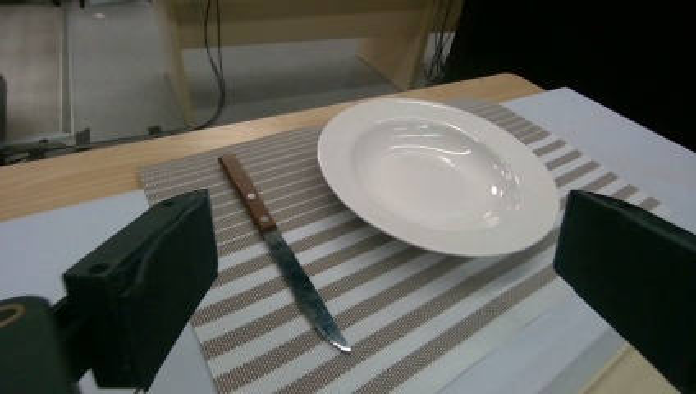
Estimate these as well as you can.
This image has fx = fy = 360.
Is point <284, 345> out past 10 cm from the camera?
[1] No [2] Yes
2
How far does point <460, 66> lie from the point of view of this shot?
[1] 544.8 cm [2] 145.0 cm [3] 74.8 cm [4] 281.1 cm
2
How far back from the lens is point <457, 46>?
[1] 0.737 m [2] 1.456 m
2
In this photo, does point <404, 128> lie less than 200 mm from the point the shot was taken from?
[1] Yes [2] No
2
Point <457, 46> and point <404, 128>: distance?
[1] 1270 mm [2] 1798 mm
1
